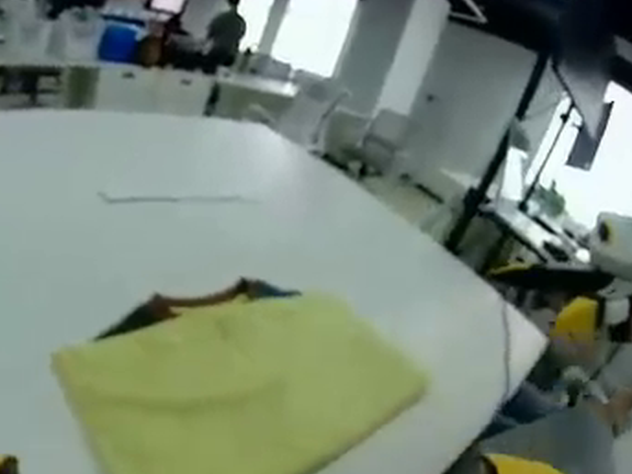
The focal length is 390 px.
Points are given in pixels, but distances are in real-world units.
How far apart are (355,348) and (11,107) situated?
170.33 inches

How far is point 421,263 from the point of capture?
800 mm

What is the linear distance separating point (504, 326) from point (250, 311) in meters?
0.539

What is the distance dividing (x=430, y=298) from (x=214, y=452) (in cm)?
50.0

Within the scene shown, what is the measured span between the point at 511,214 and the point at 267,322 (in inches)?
35.19

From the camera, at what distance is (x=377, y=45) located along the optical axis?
4.239 meters

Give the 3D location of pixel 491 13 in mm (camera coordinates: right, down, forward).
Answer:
(2347, -2898, 4050)

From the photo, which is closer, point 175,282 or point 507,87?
point 175,282

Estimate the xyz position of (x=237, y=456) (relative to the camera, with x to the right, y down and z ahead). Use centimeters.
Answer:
(-5.8, 17.3, 27.0)

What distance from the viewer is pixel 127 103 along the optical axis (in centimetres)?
218.1

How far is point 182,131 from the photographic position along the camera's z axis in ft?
3.347

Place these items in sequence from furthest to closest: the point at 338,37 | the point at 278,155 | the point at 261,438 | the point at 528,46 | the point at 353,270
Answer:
1. the point at 338,37
2. the point at 528,46
3. the point at 278,155
4. the point at 353,270
5. the point at 261,438

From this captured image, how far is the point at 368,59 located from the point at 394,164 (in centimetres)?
147.0

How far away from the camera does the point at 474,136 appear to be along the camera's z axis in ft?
14.983

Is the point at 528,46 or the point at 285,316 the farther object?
the point at 528,46

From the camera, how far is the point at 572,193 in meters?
3.114

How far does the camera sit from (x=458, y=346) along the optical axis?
0.568 metres

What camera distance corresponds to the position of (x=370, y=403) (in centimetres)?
38.2

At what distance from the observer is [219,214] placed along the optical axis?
64.5 centimetres

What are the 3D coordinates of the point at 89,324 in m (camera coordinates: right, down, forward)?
(-0.219, 0.081, 0.327)

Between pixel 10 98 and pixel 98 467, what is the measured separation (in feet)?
15.409

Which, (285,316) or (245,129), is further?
(245,129)

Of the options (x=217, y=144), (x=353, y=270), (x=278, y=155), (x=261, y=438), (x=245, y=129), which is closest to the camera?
(x=261, y=438)
